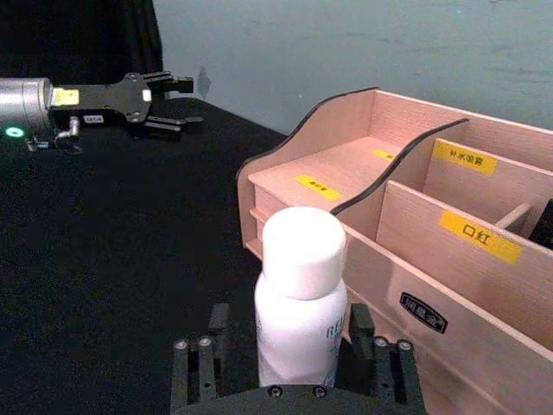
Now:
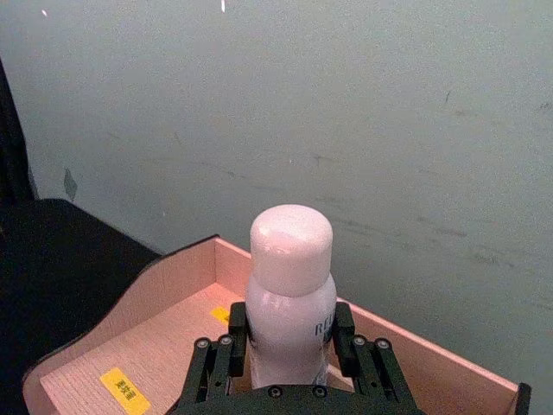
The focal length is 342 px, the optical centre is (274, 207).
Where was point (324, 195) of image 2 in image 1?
[494, 46]
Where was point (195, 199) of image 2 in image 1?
[338, 74]
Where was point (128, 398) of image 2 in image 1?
[322, 190]
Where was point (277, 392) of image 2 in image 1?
on the gripper
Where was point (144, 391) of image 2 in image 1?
[334, 188]
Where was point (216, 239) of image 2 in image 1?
[376, 91]
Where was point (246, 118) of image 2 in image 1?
out of view
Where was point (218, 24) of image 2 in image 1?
out of view
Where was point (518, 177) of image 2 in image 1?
out of view
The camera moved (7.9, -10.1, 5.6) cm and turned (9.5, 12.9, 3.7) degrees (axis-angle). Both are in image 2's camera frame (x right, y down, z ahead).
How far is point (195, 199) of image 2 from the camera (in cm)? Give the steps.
In image 1: (338, 74)
Lens distortion: small
Without the rotation = (338, 74) rotated by (-9.5, -12.9, -3.7) degrees = (253, 136)
Shift in y = 136 - 199 = -63 px
Pixels from centre = 136 - 207 = -71 px
Depth = (focal length * move down - pixels from centre * move ahead) / shift = (342 * (-10.1) - (-71) * 5.6) / (-63) = (-3454.2 - (-397.6)) / (-63) = -3056.6 / (-63) = 48.5 cm
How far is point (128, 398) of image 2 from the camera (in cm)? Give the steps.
In image 1: (322, 190)
Lens distortion: small
Without the rotation = (322, 190) rotated by (-9.5, -12.9, -3.7) degrees = (245, 246)
Shift in y = 246 - 398 = -152 px
Pixels from centre = 246 - 207 = 39 px
Depth = (focal length * move down - pixels from centre * move ahead) / shift = (342 * (-10.1) - 39 * 5.6) / (-152) = (-3454.2 - 218.4) / (-152) = -3672.6 / (-152) = 24.2 cm
